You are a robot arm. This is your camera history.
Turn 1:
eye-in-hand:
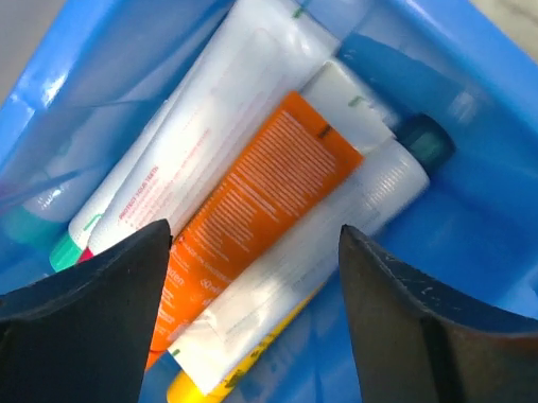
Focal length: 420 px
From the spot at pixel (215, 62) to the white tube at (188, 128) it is 0.030 metres.
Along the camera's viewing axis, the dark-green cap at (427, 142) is 0.185 metres out.
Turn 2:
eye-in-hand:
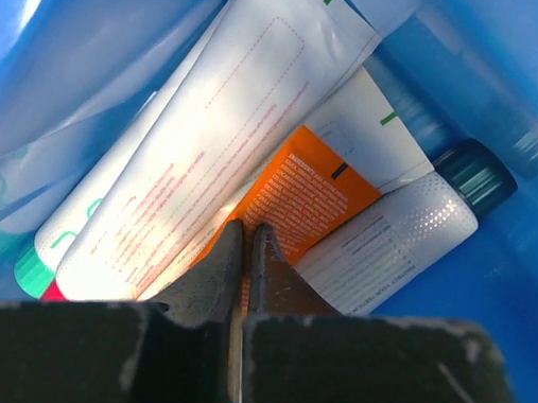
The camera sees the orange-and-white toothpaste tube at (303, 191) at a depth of 0.145 metres.
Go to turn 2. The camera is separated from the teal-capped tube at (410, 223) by 0.150 metres.
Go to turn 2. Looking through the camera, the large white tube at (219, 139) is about 0.139 metres away.
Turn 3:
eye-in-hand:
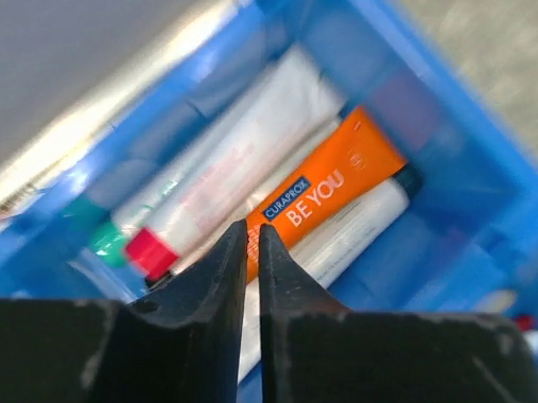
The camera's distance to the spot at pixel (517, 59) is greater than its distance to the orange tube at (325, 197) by 0.043 metres.
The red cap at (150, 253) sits 0.221 metres from the camera.
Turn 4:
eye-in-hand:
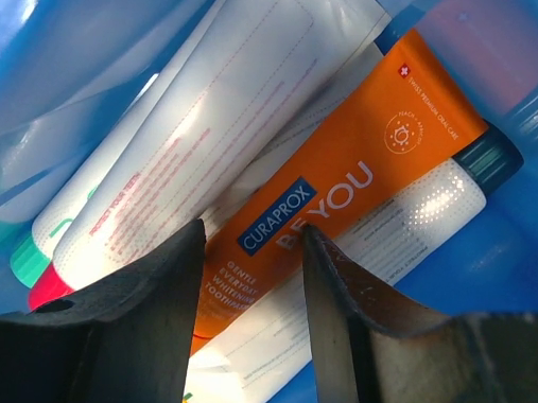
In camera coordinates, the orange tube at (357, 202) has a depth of 0.143 metres.
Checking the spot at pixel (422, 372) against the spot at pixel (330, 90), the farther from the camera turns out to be the spot at pixel (330, 90).
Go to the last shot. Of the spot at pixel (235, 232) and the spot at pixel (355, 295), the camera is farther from the spot at pixel (235, 232).
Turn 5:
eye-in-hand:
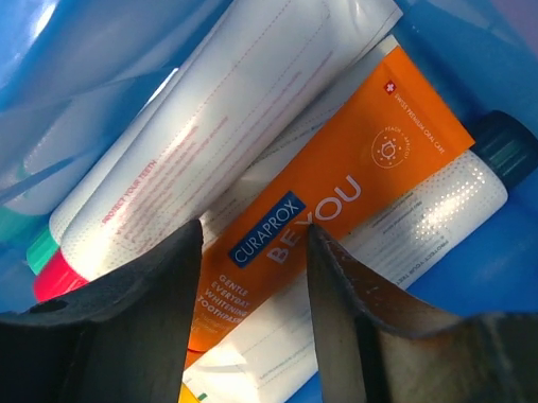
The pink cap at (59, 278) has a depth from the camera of 0.149 metres.
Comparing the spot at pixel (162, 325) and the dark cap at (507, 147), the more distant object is the dark cap at (507, 147).
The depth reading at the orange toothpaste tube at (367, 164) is 0.145 metres.
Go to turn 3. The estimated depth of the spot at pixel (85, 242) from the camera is 0.253 metres.
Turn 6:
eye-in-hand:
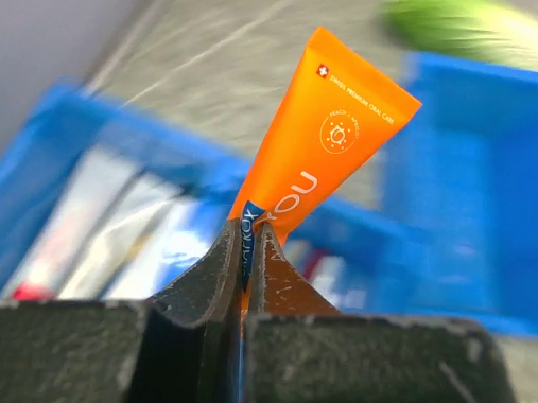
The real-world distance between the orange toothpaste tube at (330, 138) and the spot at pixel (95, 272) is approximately 0.299 metres.
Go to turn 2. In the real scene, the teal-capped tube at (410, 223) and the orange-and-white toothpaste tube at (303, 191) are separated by 0.041 metres, point to point.
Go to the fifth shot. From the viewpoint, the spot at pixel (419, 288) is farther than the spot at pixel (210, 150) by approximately 0.025 metres.
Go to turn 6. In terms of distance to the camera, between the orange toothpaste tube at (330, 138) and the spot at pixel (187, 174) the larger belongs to the spot at pixel (187, 174).
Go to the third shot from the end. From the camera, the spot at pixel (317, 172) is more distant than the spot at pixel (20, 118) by 0.054 metres.
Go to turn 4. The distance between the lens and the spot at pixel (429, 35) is 0.120 metres.
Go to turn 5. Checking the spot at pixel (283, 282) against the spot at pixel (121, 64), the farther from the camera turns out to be the spot at pixel (283, 282).
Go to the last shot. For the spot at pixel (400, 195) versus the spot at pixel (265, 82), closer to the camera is the spot at pixel (400, 195).
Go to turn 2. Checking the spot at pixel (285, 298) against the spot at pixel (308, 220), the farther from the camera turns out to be the spot at pixel (308, 220).
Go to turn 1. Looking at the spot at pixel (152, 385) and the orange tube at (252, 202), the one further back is the spot at pixel (152, 385).
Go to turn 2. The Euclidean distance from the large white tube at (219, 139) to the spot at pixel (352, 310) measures 0.082 metres.
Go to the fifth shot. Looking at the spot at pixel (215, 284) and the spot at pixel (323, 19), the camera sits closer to the spot at pixel (323, 19).
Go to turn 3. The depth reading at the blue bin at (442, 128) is 0.194 metres.
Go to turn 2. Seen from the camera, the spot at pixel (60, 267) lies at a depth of 0.152 metres.
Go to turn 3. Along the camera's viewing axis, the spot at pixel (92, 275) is 0.270 metres out.
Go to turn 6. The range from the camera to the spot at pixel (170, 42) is 0.465 metres.
